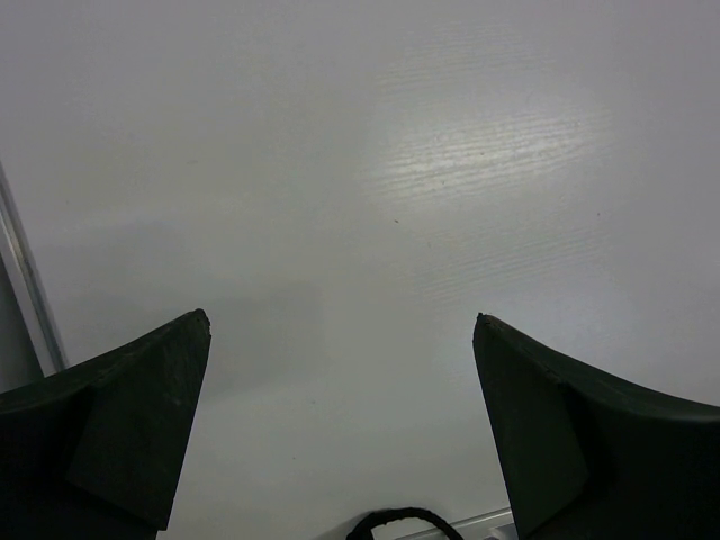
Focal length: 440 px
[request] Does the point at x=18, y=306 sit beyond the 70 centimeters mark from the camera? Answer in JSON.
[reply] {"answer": false}
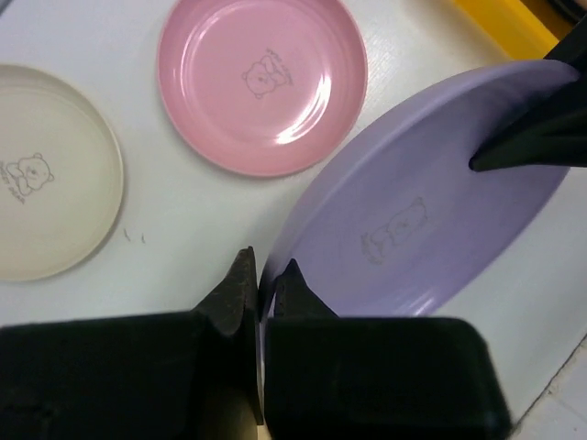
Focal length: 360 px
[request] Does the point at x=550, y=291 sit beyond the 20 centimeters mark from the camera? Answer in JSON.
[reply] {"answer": true}
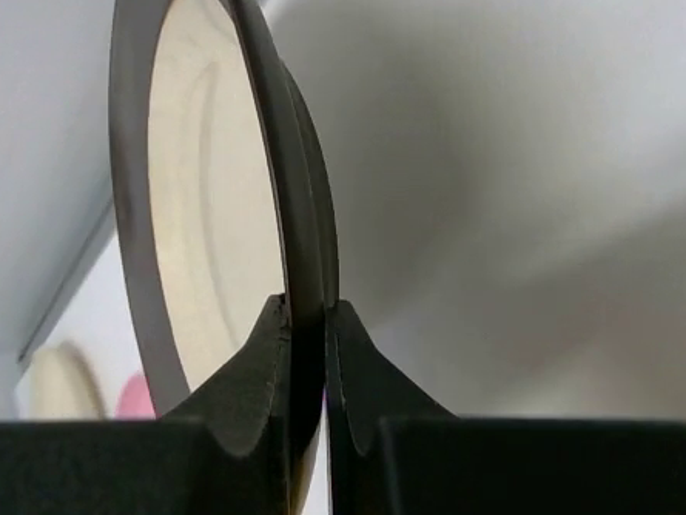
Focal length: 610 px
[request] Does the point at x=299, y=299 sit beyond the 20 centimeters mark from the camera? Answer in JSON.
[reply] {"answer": false}
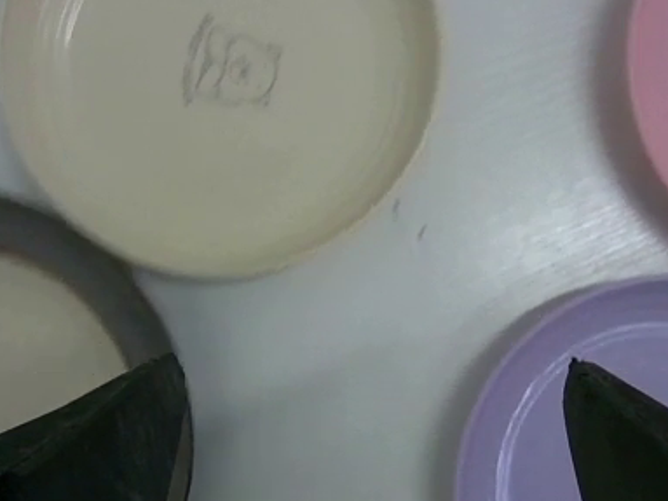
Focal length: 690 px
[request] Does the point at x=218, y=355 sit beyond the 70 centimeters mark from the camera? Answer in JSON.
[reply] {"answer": false}
